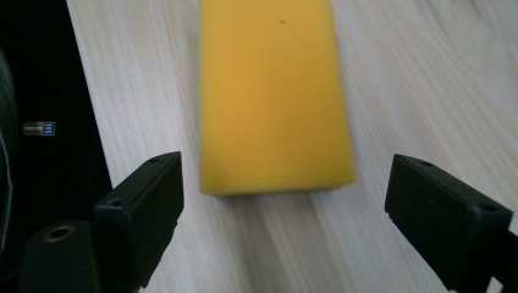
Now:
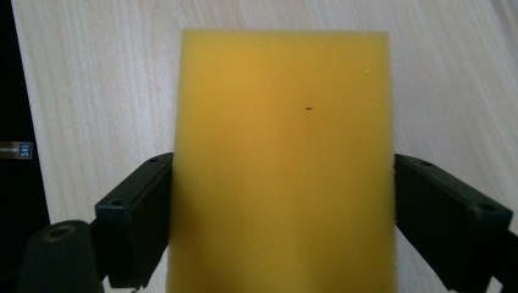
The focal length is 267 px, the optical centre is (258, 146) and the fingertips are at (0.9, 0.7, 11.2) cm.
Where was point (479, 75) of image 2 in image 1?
[397, 18]
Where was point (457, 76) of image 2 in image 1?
[383, 20]
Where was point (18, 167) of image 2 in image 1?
[43, 143]
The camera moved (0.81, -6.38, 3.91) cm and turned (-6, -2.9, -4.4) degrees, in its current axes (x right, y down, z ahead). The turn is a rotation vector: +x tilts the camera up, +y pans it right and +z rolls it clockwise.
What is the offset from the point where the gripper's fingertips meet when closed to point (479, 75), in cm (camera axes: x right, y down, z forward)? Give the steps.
Match in image 1: (397, 18)
Lens distortion: small
Without the rotation = (397, 18) rotated by (6, 2.9, 4.4) degrees = (435, -10)
Parallax in y = -10 - 75 = -85 px
Pixels from centre = -10 - 146 = -156 px
Depth = (focal length * move down - pixels from centre * move ahead) / parallax = (267 * (-6.38) - (-156) * 3.91) / (-85) = (-1703.46 - (-609.96)) / (-85) = -1093.5 / (-85) = 12.9 cm
Right of the camera = (x - centre x) * depth / focal length = (479 - 258) * 12.9 / 267 = 10.7 cm
Down from the camera = (y - centre y) * depth / focal length = (75 - 146) * 12.9 / 267 = -3.4 cm
From the fingertips = (right, down, depth) - fingertips = (10.7, -3.4, 12.9) - (0.9, 0.7, 11.2) = (9.8, -4.1, 1.7) cm
Would the fingertips close on that exact spot? no
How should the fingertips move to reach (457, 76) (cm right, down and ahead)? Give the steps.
Match in image 1: (383, 20)
Lens distortion: small
Without the rotation = (383, 20) rotated by (6, 2.9, 4.4) degrees = (419, -9)
Parallax in y = -9 - 76 = -85 px
Pixels from centre = -9 - 146 = -155 px
Depth = (focal length * move down - pixels from centre * move ahead) / parallax = (267 * (-6.38) - (-155) * 3.91) / (-85) = (-1703.46 - (-606.05)) / (-85) = -1097.41 / (-85) = 12.9 cm
Right of the camera: about 9.8 cm
Down from the camera: about -3.4 cm
From the fingertips = (right, down, depth) - fingertips = (9.8, -3.4, 12.9) - (0.9, 0.7, 11.2) = (8.9, -4.1, 1.7) cm
Would the fingertips close on that exact spot? no
